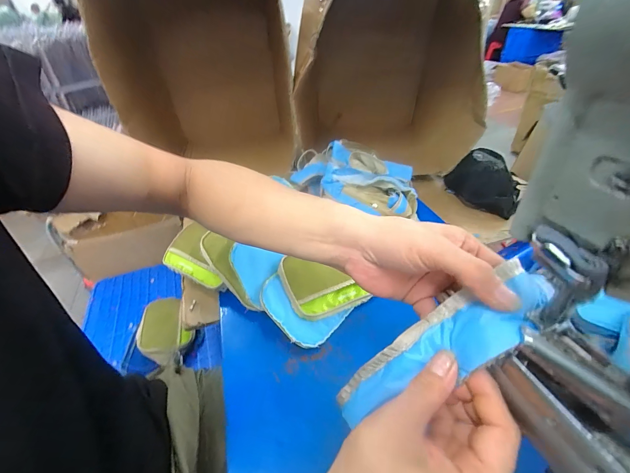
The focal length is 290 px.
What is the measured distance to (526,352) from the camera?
0.593 feet

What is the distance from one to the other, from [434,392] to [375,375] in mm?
58

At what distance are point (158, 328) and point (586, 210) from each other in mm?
938

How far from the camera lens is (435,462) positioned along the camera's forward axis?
0.17 meters

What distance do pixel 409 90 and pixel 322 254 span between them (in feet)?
3.91

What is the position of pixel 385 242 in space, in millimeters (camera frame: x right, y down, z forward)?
(55, 5, 225)

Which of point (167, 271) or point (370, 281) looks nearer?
point (370, 281)

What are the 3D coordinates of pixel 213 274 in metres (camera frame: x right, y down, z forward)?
(-0.195, 0.072, 0.556)

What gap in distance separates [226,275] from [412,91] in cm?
111.0

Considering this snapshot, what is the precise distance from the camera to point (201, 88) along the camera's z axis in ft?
4.91

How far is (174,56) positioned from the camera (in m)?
1.41

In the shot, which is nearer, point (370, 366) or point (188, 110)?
point (370, 366)

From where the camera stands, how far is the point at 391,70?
3.756 ft

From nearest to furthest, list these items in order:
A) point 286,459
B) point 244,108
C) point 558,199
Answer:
point 558,199, point 286,459, point 244,108

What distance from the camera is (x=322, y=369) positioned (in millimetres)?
457

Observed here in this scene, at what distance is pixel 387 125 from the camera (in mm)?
1372

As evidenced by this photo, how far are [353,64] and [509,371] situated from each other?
1.28 meters

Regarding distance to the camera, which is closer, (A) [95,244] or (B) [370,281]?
(B) [370,281]

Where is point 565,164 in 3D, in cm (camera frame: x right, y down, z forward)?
(11.3, -3.3, 13.0)

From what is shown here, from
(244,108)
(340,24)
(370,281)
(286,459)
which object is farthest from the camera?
(244,108)

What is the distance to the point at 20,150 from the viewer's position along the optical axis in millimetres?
207

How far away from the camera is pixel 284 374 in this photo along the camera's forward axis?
17.96 inches

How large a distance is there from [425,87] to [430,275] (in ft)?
3.77
